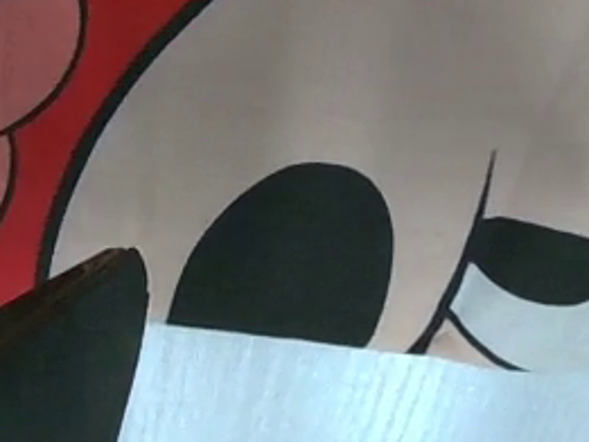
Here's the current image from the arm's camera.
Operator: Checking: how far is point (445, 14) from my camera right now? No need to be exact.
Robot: Looks like 5 in.
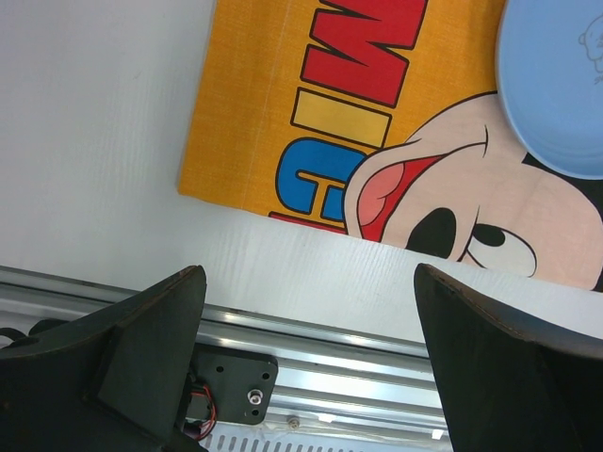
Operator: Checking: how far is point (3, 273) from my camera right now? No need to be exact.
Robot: Looks like 11 in.
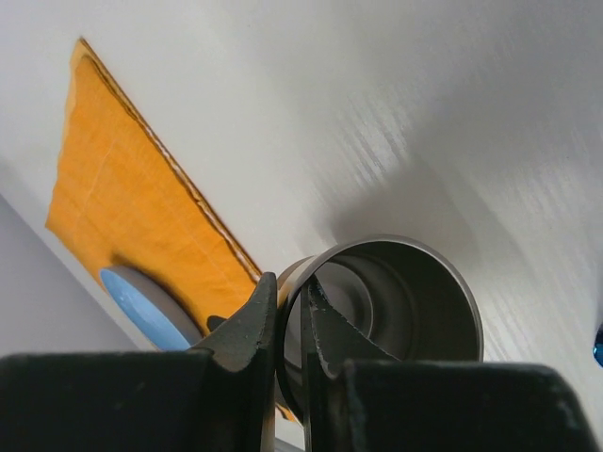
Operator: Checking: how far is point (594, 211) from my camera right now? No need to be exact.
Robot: Looks like 5 in.
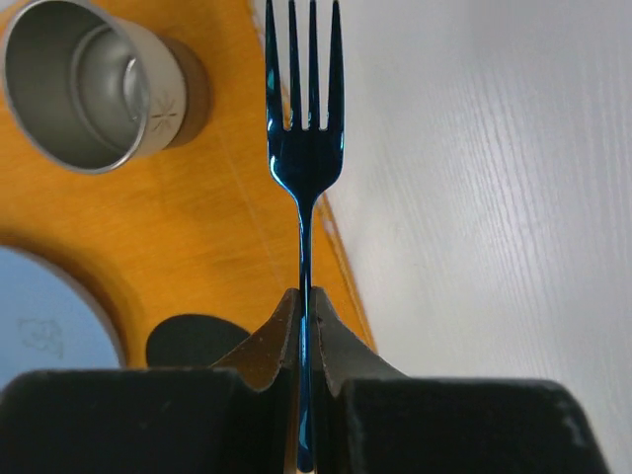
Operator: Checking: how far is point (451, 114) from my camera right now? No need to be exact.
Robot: Looks like 9 in.
